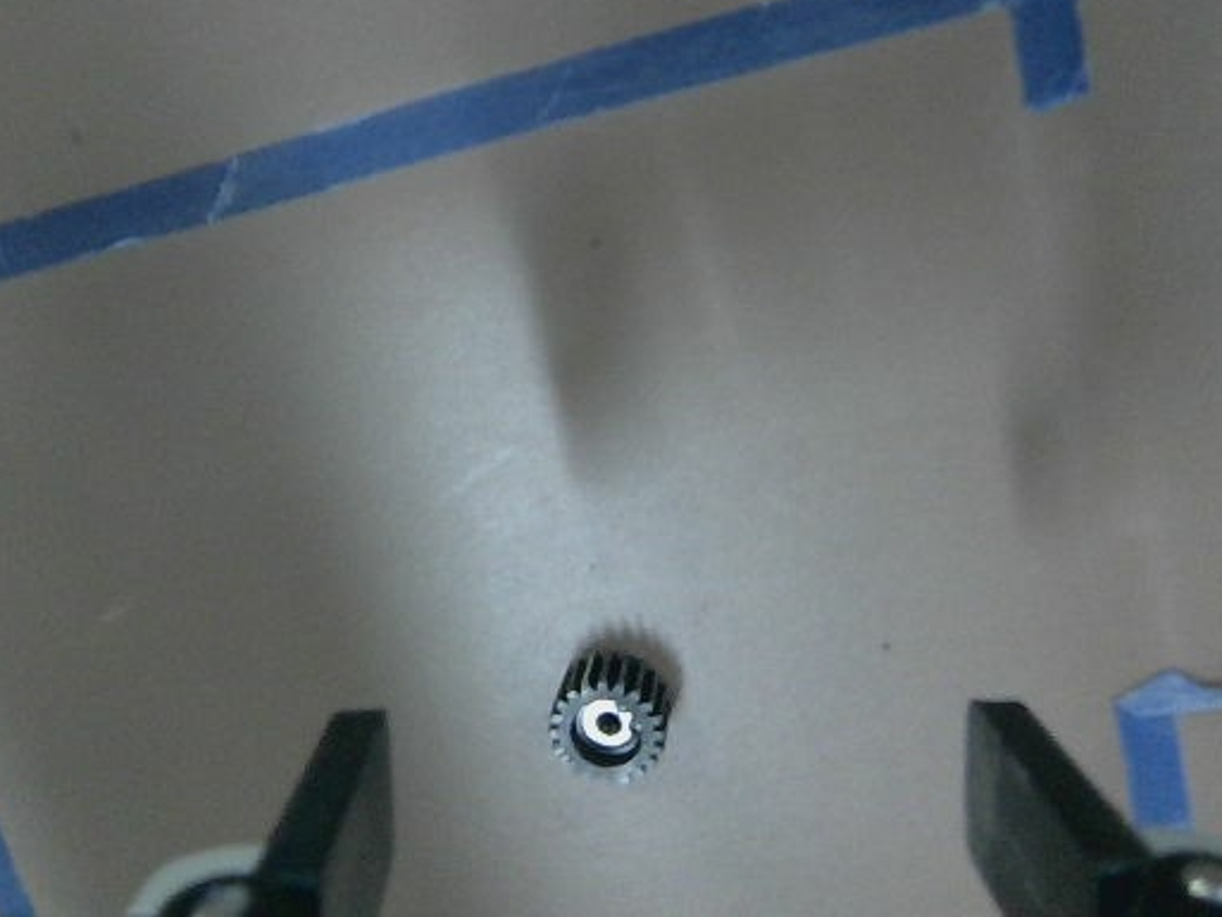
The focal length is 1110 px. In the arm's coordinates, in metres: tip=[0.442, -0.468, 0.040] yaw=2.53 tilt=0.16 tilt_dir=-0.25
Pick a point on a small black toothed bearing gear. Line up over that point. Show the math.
Small black toothed bearing gear: pixel (611, 715)
Spot straight below the gripper: (693, 616)
Gap right in the image ≈ -0.015 m
Gap up in the image ≈ -0.018 m
Image right, in the arm's axes = (cos(yaw), sin(yaw)) = (cos(2.53), sin(2.53)) = (-0.819, 0.574)
Image up, in the arm's axes = (-sin(yaw), cos(yaw)) = (-0.574, -0.819)
Move = gap right × image right + gap up × image up = -0.015 × (-0.819, 0.574) + (-0.018) × (-0.574, -0.819) = (0.023, 0.006) m
Goal = tip + move = (0.442, -0.468) + (0.023, 0.006) = (0.465, -0.462) m
Length of the move = √(0.023² + 0.006²) = 0.024 m
Already lined up (within 0.02 m)? 0.024 ≥ 0.02, so no
